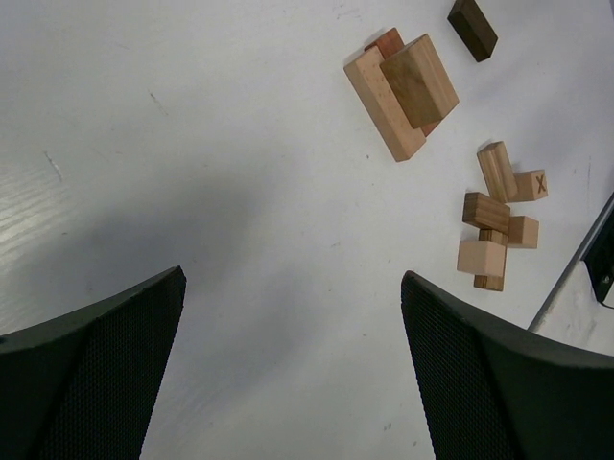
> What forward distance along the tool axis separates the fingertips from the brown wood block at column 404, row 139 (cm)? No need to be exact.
It's 17cm.
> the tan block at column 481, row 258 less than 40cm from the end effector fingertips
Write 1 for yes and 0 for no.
1
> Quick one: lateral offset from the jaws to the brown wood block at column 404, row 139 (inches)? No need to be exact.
I'd say 3in to the right.
